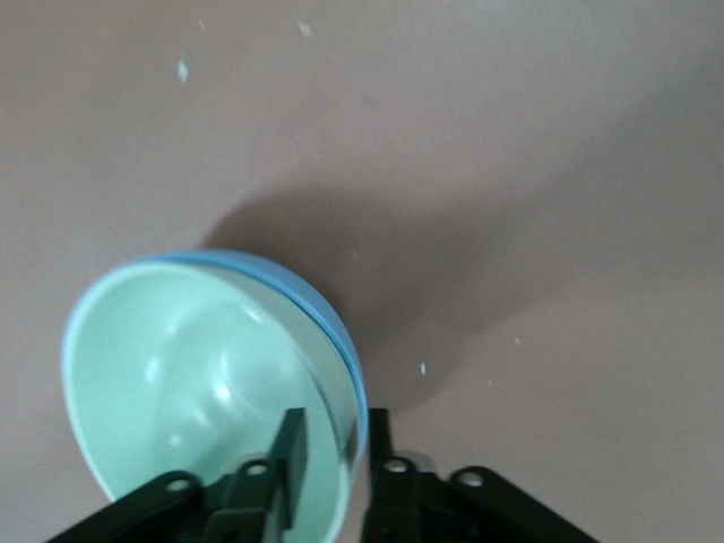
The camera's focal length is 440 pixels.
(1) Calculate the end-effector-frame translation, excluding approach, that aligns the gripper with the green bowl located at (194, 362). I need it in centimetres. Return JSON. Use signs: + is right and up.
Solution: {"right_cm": -6.7, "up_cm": 1.4}
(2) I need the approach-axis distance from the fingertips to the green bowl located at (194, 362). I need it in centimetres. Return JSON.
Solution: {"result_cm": 3.9}
